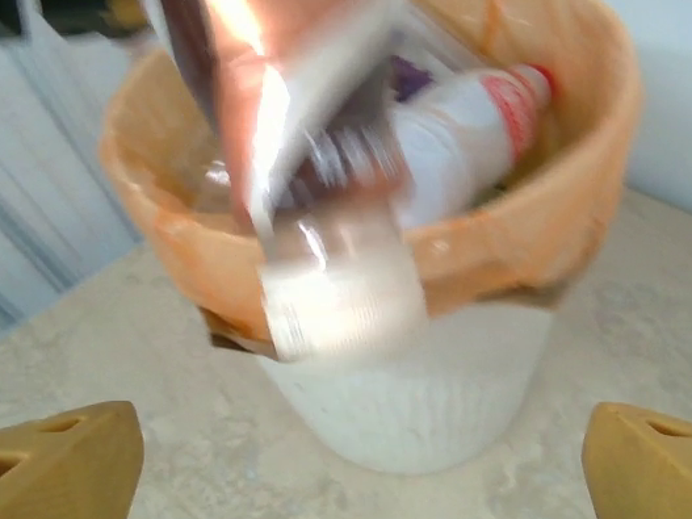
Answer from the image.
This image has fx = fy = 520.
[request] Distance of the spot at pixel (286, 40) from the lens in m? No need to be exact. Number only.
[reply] 0.08
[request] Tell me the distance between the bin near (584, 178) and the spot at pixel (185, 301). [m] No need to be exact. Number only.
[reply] 0.48
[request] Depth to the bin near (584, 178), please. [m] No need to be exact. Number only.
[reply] 0.19
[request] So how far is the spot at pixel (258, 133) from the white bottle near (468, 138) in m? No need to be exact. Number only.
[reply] 0.13
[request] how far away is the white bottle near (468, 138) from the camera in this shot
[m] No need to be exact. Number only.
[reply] 0.20
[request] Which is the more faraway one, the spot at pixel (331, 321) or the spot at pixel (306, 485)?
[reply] spot at pixel (306, 485)
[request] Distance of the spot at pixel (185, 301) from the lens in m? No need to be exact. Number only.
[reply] 0.58
